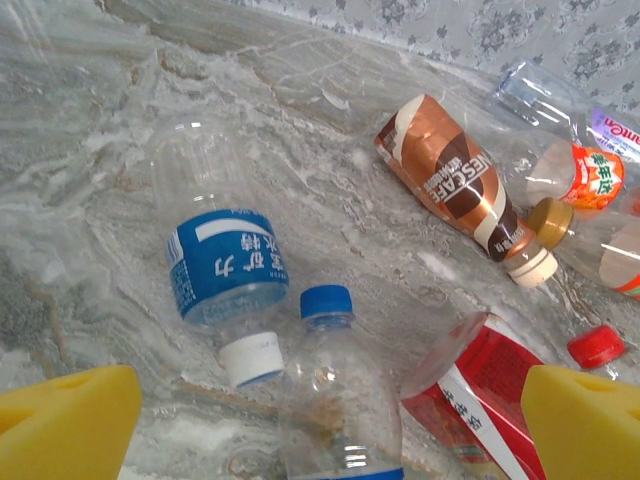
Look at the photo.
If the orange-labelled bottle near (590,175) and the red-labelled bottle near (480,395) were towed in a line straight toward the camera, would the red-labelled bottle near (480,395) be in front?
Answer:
Yes
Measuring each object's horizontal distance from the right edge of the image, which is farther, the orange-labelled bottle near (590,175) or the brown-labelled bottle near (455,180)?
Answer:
The brown-labelled bottle
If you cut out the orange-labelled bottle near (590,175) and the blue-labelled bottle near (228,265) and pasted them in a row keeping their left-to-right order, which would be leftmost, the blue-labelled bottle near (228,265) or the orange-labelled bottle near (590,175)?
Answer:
The blue-labelled bottle
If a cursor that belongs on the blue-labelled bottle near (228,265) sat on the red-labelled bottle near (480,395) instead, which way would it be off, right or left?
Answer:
Right
